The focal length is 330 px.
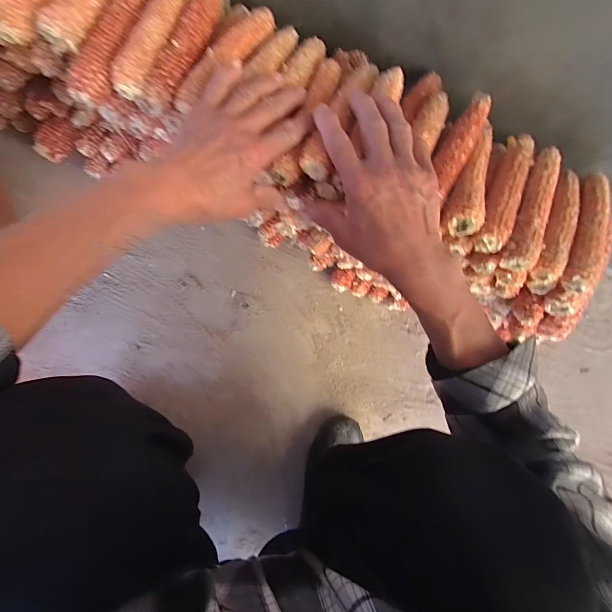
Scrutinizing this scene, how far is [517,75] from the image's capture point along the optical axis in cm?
33.1

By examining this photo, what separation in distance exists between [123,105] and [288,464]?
504mm

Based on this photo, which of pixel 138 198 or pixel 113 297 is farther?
pixel 113 297

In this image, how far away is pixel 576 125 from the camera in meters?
0.35

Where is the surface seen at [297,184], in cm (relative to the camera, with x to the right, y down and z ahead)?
(-0.9, -12.1, 32.8)

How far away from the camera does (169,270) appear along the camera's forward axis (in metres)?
0.48

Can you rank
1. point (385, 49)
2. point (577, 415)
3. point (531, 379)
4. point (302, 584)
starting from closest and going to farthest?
point (302, 584)
point (531, 379)
point (385, 49)
point (577, 415)

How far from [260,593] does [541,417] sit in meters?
0.23

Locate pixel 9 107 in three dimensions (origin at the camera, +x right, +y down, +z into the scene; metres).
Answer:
(-0.364, -0.243, 0.390)

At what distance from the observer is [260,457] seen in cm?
50.9

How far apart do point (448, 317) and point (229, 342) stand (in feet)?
1.08

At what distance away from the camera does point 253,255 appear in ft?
1.64

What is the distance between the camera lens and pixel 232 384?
50.2 centimetres

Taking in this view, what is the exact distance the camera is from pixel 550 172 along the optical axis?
330mm

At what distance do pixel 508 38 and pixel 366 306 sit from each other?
34.0 cm

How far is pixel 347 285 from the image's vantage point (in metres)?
0.49

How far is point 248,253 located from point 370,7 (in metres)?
0.32

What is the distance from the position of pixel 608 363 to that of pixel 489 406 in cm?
49.1

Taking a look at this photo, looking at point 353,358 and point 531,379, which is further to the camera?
point 353,358

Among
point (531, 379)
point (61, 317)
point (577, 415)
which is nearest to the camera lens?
point (531, 379)

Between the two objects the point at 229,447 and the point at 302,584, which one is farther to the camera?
the point at 229,447

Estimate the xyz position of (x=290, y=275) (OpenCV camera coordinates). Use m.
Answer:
(-0.025, -0.047, 0.509)

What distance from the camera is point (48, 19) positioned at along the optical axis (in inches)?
10.30
